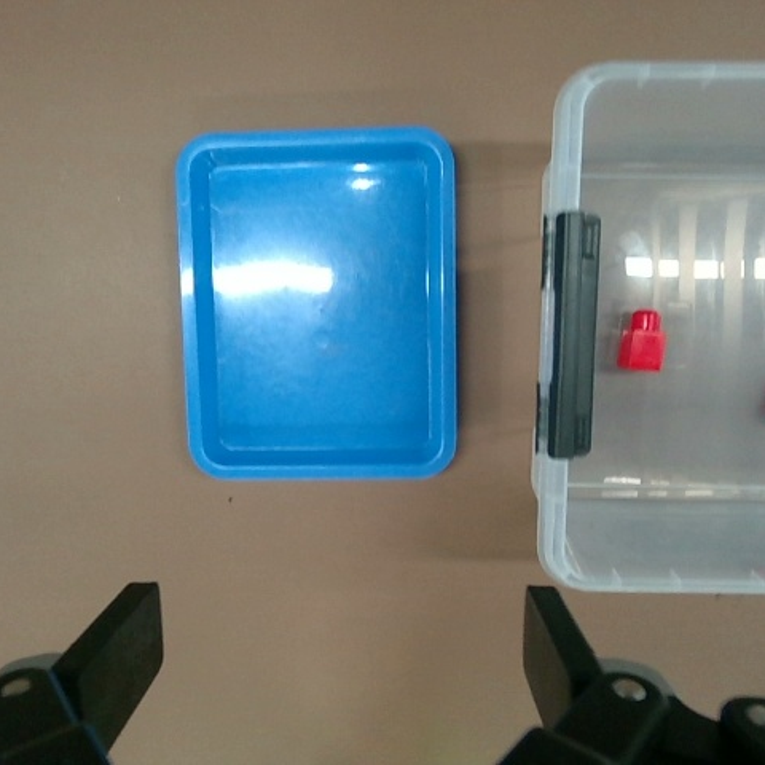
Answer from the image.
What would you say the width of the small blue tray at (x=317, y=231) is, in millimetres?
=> 264
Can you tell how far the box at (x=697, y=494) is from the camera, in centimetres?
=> 62.6
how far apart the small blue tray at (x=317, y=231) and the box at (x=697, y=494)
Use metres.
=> 0.467
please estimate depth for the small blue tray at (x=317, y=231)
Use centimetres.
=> 61.0
